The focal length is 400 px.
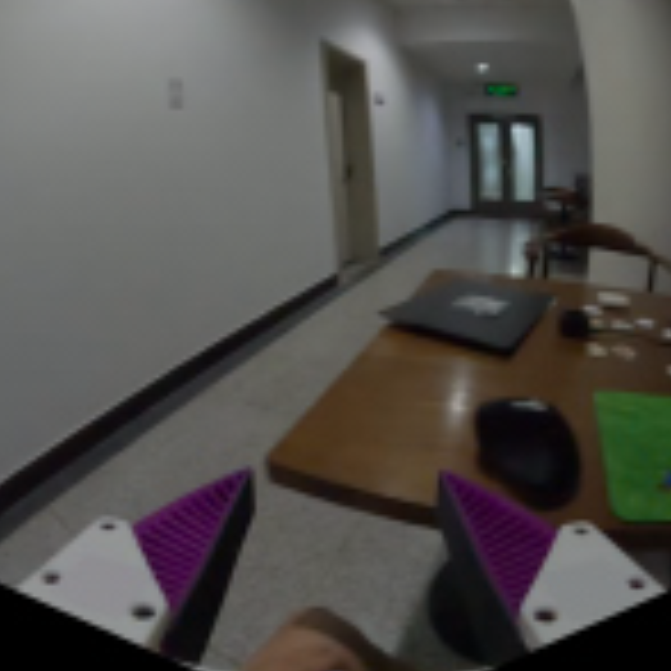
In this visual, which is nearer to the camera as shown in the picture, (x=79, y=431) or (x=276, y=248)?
(x=79, y=431)

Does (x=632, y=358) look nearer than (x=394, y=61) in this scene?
Yes

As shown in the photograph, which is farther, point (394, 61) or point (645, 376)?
point (394, 61)

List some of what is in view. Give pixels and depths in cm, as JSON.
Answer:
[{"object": "green-lit exit door", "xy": [508, 157], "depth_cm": 588.0}, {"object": "grey floor", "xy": [221, 394], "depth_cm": 193.3}, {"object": "brown wooden table", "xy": [403, 417], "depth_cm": 41.5}, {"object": "closed dark laptop", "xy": [467, 312], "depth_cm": 65.1}, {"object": "dark mouse", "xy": [527, 445], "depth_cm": 29.7}]

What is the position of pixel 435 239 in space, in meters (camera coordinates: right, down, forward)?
(1.343, -1.285, 5.142)

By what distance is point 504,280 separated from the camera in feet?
2.795

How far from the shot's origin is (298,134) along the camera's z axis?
8.339 ft

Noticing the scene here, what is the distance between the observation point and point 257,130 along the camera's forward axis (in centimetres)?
216.9

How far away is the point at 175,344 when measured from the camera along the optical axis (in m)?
1.931

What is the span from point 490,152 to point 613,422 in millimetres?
6916

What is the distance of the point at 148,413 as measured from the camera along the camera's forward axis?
1802 millimetres

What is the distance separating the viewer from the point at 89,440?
1482 mm

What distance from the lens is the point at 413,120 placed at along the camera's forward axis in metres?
4.598

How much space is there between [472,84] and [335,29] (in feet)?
13.778

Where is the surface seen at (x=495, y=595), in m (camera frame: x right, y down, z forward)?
(0.038, 0.063, 0.075)

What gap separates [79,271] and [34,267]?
22.3cm

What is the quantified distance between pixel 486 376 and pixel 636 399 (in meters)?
0.204

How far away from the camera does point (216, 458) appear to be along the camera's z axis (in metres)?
1.487
